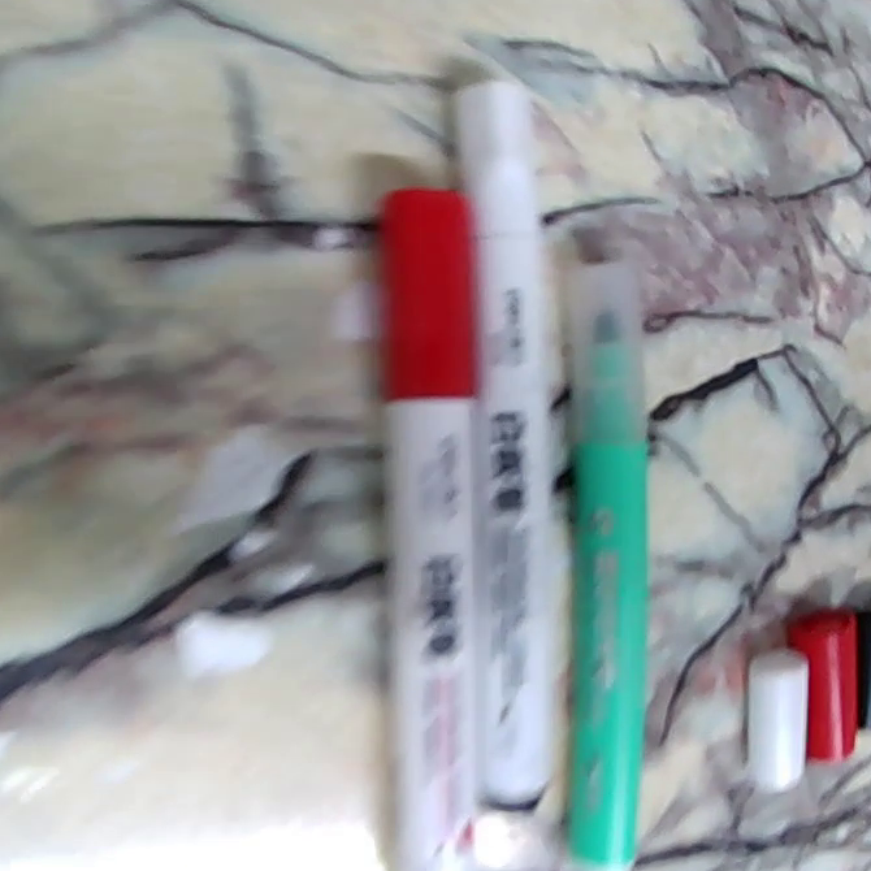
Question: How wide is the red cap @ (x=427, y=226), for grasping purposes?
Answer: 15 millimetres

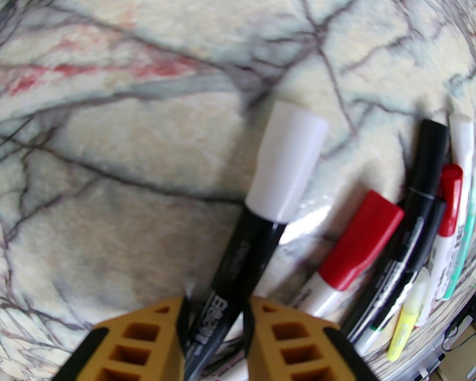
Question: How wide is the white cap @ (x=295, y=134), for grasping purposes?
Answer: 16 millimetres

